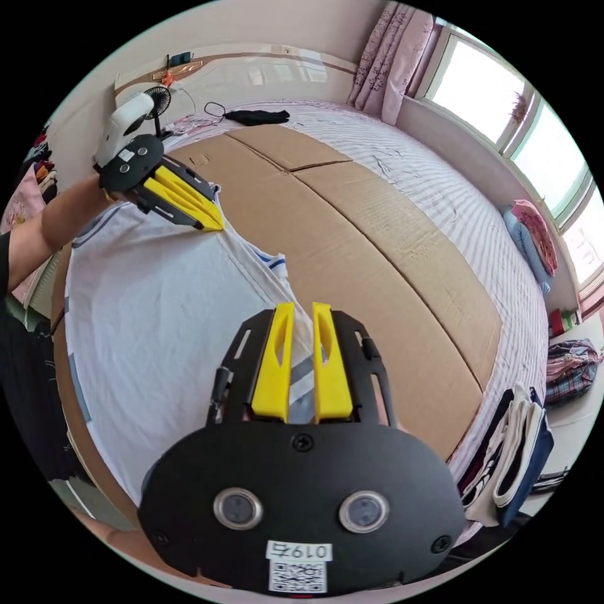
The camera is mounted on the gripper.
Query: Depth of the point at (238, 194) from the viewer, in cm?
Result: 39 cm.
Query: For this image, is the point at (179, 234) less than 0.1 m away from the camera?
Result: No.
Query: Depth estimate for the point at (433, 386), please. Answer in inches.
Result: 10 in.
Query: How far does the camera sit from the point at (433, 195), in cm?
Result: 63 cm.
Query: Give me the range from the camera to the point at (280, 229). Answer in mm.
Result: 352 mm.
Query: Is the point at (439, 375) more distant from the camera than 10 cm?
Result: Yes.
